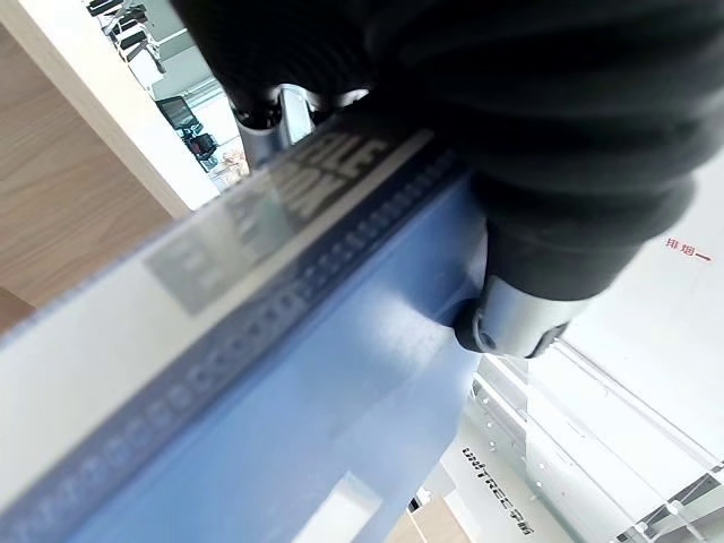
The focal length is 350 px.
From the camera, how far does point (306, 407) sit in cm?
7.0

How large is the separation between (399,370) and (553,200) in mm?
56

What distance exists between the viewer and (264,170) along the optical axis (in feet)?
0.228

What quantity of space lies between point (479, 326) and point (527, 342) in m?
0.013

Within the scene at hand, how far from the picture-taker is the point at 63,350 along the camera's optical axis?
0.055 metres

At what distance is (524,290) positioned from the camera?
3.16 inches

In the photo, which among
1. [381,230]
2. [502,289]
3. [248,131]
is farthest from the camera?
[248,131]

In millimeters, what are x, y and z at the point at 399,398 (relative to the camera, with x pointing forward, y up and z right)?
(107, -33, 9)

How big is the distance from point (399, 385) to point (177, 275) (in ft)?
0.216

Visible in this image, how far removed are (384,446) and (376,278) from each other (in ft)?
0.239

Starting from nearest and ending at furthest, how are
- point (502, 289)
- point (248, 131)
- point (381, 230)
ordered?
1. point (381, 230)
2. point (502, 289)
3. point (248, 131)

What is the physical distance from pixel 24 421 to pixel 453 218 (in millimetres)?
79

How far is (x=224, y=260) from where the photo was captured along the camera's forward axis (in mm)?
61

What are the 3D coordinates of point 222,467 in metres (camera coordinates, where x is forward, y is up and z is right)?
(0.063, -0.032, -0.026)

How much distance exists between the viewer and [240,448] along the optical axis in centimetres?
6.3

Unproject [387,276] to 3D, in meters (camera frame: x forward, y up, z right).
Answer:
(0.068, 0.003, 0.003)

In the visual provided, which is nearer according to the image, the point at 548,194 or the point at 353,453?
the point at 548,194

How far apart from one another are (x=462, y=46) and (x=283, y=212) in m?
0.039

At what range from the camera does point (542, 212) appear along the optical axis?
0.067 m

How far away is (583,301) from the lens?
8.0cm

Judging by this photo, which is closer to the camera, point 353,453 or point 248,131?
point 353,453

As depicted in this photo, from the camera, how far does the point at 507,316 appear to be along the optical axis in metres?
0.088

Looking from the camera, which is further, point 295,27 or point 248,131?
point 248,131
